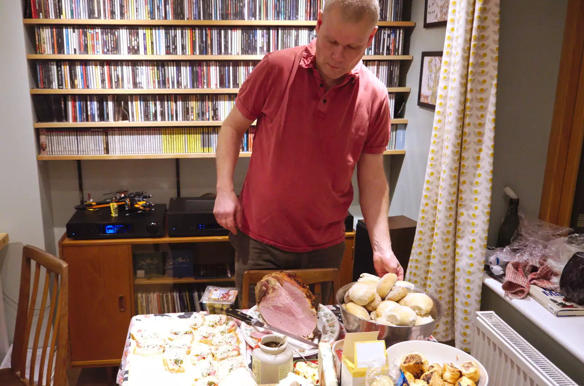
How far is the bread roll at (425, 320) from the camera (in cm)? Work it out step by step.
Edge pixels: (415, 323), (433, 320)
Real size: about 4.4 cm
Size in the image = sqrt((433 - 415)^2 + (323 - 320)^2) = 18 px
Focal length: about 460 px
Distance = focal length * real size / size in the image = 460 * 4.4 / 18 = 112.4 cm
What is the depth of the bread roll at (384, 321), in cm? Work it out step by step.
Edge pixels: (374, 320), (396, 324)
Real size: about 5.0 cm
Size in the image = sqrt((396 - 374)^2 + (324 - 320)^2) = 22 px
Distance = focal length * real size / size in the image = 460 * 5.0 / 22 = 104.5 cm
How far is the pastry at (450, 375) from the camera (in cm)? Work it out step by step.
Edge pixels: (442, 368), (462, 376)
Real size: about 4.3 cm
Size in the image = sqrt((462 - 442)^2 + (376 - 368)^2) = 22 px
Distance = focal length * real size / size in the image = 460 * 4.3 / 22 = 89.9 cm
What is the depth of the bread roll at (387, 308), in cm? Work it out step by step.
Edge pixels: (376, 317), (394, 301)
Real size: about 5.5 cm
Size in the image = sqrt((394 - 376)^2 + (317 - 301)^2) = 24 px
Distance = focal length * real size / size in the image = 460 * 5.5 / 24 = 105.4 cm
